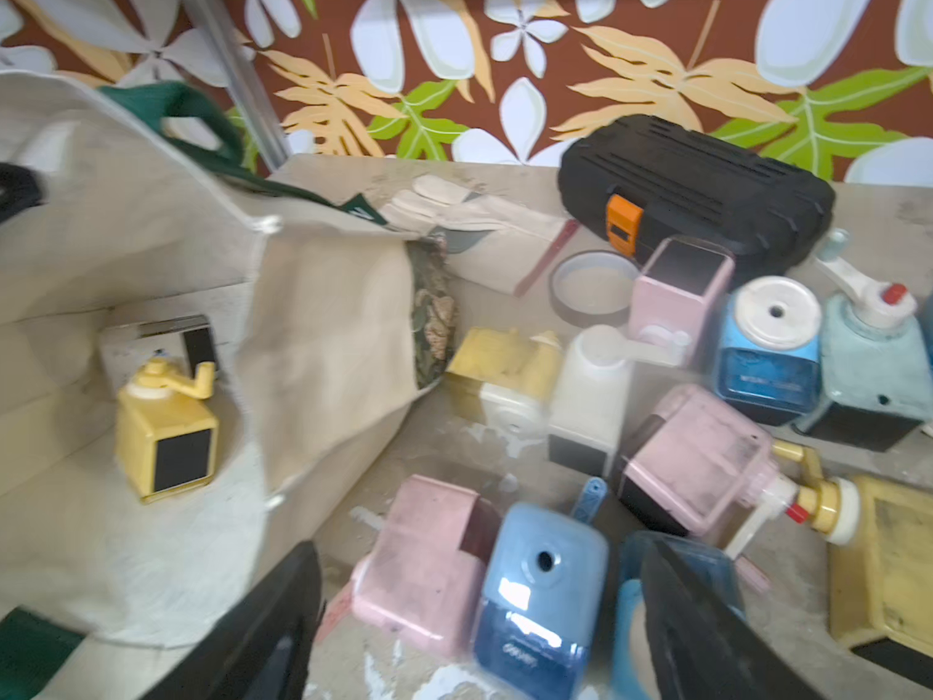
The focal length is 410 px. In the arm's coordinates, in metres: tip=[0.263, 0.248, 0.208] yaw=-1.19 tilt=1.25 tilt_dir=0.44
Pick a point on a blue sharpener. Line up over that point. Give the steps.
Blue sharpener: pixel (534, 595)
Spot straight below the gripper: (528, 666)
Error right in the image ≈ 0.006 m
Error up in the image ≈ 0.025 m
Image right, in the arm's axes = (cos(yaw), sin(yaw)) = (cos(-1.19), sin(-1.19)) = (0.372, -0.928)
Image up, in the arm's axes = (-sin(yaw), cos(yaw)) = (0.928, 0.372)
Move = error right × image right + error up × image up = 0.006 × (0.372, -0.928) + 0.025 × (0.928, 0.372) = (0.025, 0.004) m
New position = tip + move = (0.263, 0.248) + (0.025, 0.004) = (0.288, 0.252) m
Length of the move = √(0.025² + 0.004²) = 0.025 m
Lined up before the move (within 0.02 m)? 0.025 ≥ 0.02, so no
